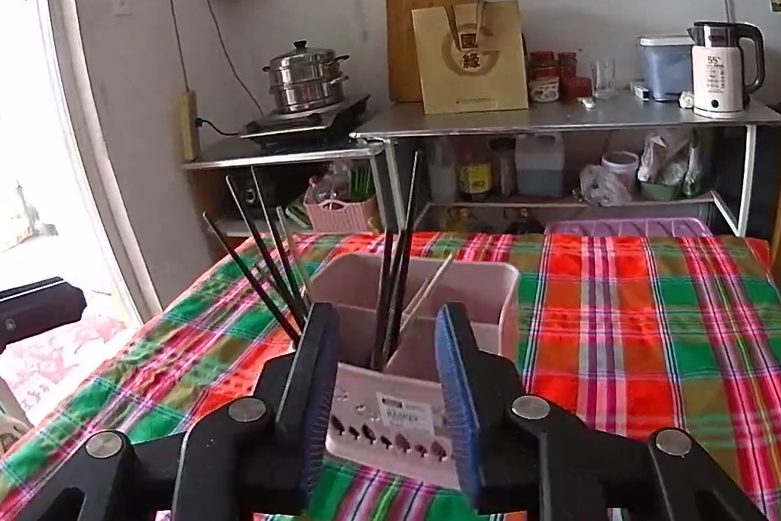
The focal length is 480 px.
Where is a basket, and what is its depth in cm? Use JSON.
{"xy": [333, 215], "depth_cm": 142.0}
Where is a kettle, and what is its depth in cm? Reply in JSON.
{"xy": [719, 90], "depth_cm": 93.3}
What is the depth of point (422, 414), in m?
0.28
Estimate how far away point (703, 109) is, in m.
0.99
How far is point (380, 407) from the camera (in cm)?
30.0
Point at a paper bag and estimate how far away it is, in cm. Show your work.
Location: (470, 48)
Edge pixels: (418, 64), (523, 52)
Span in the image = √((523 - 418)² + (64 - 52)²) = 106 px
Physical span ≈ 30.6 cm
Distance = focal length × physical span / span in the image = 480 × 30.6 / 106 = 138.6 cm
